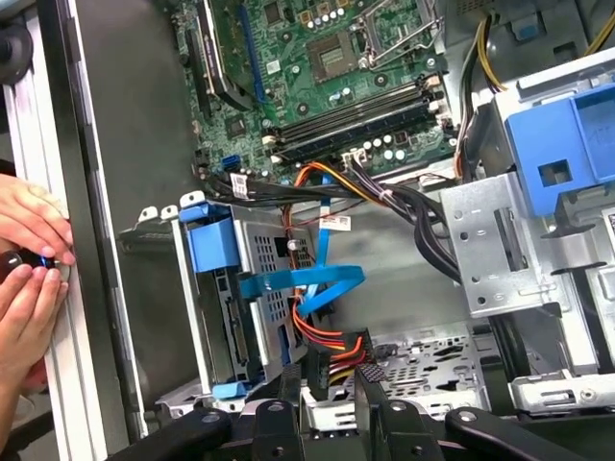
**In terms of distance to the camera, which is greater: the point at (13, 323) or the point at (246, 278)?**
The more distant is the point at (13, 323).

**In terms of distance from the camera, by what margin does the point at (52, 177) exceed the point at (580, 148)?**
Roughly 34.0cm.

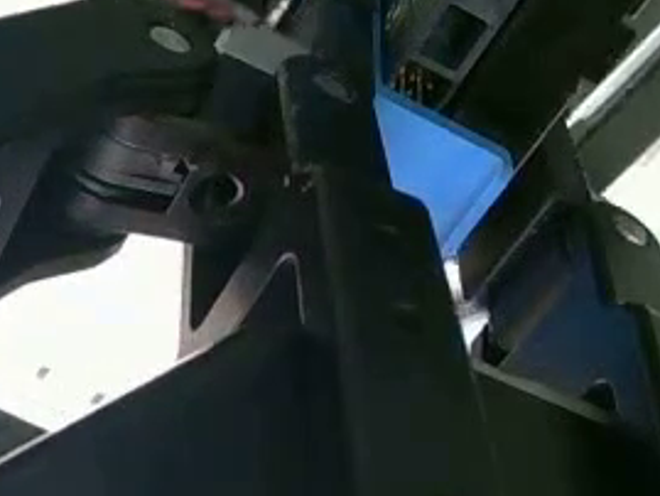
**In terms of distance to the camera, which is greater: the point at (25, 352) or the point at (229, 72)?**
The more distant is the point at (25, 352).

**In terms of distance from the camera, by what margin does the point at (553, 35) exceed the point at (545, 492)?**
Roughly 4.6cm.

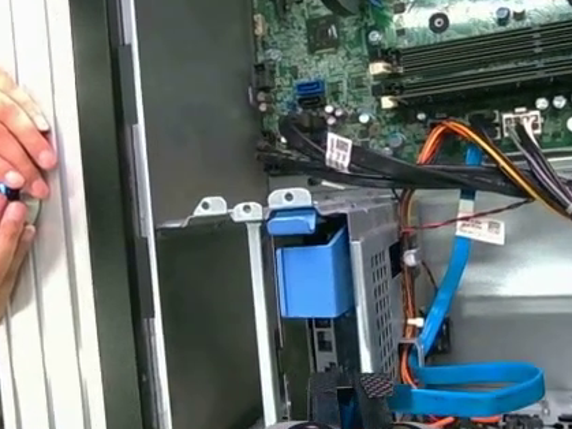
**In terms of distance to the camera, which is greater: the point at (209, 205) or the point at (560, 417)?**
The more distant is the point at (560, 417).

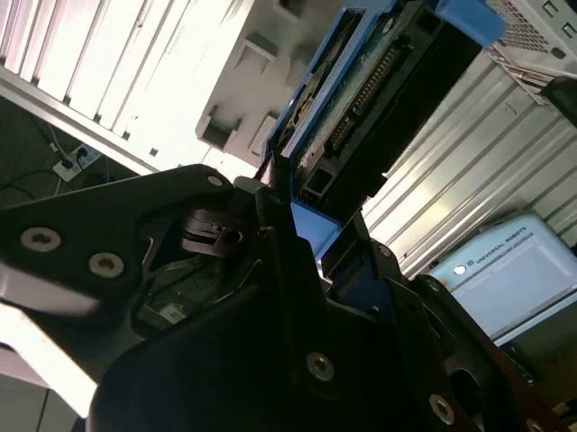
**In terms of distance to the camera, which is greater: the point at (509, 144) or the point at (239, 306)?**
The more distant is the point at (509, 144).

